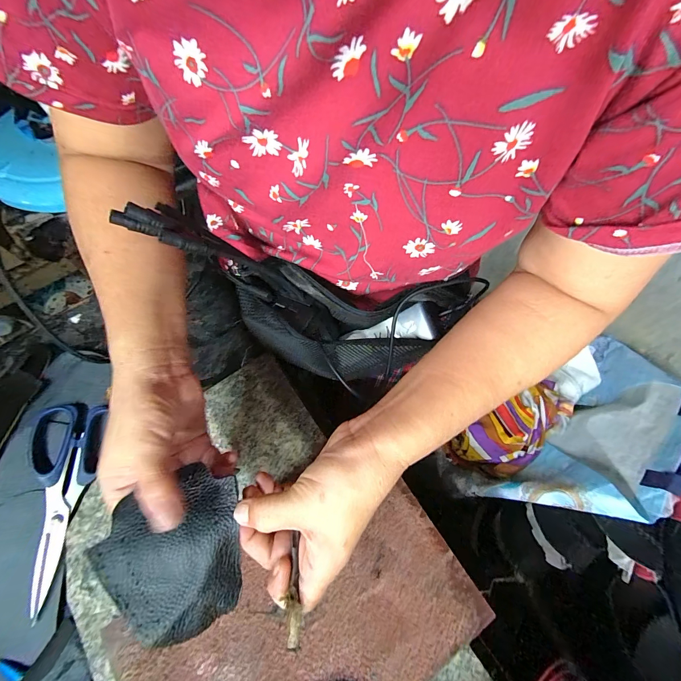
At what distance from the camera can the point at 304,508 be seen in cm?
19.6

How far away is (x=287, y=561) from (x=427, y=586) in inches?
5.78

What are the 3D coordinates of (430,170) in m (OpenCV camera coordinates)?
(0.049, -0.092, 0.178)

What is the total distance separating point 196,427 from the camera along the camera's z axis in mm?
269

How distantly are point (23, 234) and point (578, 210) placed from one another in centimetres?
83.6

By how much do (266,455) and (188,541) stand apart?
0.443 feet

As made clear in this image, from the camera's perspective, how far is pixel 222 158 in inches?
8.35

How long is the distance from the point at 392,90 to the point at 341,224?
0.094 m

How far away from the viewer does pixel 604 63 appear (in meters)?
0.122

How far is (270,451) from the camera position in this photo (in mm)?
344

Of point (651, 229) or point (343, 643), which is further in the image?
point (343, 643)

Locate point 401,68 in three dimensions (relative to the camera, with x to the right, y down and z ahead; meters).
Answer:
(0.026, -0.117, 0.141)

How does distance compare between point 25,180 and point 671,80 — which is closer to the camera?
point 671,80

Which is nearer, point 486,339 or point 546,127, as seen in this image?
point 546,127

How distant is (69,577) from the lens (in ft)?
1.005

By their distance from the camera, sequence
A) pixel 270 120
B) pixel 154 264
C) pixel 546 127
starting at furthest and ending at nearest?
pixel 154 264 > pixel 270 120 > pixel 546 127

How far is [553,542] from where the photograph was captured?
441 mm

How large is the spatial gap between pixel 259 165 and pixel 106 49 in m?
0.105

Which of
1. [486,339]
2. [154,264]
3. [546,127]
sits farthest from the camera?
[154,264]

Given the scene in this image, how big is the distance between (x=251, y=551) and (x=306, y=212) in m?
0.235

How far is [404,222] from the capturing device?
20.9 cm

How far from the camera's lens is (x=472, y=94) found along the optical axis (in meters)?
0.145

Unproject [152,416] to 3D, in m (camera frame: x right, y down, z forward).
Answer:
(-0.125, 0.051, 0.219)
